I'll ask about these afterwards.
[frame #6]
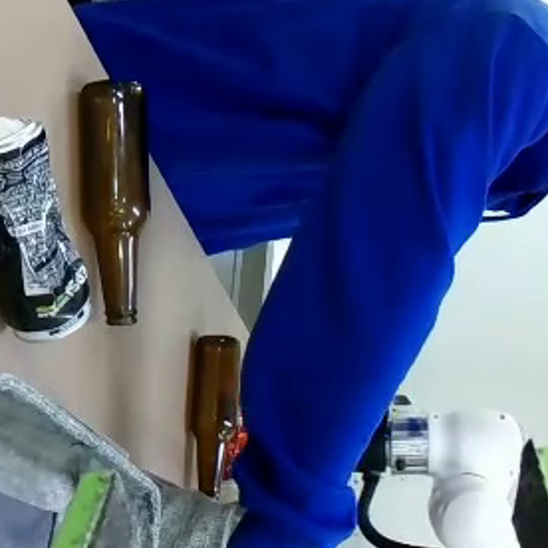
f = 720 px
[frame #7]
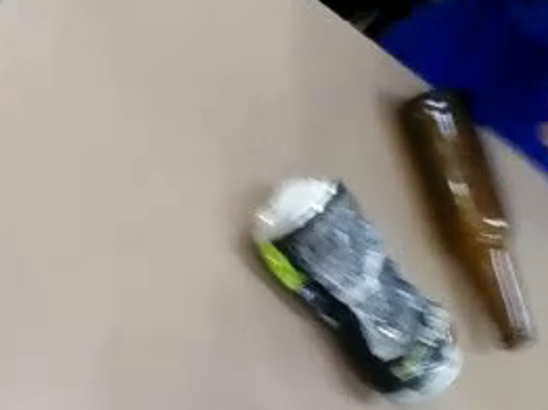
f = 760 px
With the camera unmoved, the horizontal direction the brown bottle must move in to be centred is left.
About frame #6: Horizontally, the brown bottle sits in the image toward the left.
